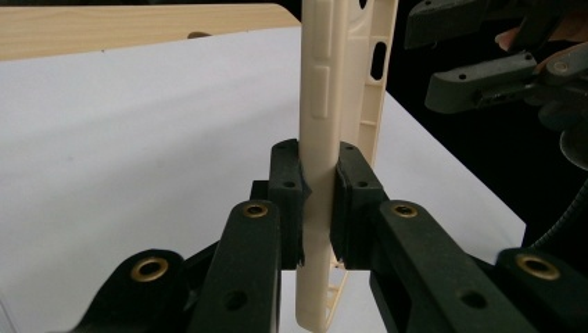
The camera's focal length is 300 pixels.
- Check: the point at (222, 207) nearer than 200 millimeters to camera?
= No
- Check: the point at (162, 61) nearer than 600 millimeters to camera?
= Yes
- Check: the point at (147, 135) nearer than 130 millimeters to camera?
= No
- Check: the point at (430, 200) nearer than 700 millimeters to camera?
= Yes
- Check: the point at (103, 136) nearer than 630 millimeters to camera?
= Yes
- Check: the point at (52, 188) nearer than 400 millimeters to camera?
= Yes
